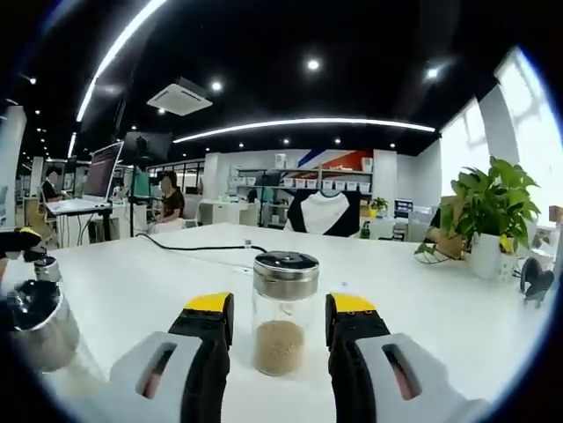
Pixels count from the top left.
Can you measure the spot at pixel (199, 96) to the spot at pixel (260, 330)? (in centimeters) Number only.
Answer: 327.6
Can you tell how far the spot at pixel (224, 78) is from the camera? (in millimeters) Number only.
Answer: 2457
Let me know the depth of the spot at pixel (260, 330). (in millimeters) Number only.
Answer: 141
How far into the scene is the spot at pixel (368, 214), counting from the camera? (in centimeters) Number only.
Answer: 260.7
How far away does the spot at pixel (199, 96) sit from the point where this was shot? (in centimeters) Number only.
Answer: 240.4
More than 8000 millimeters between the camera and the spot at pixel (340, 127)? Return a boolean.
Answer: False
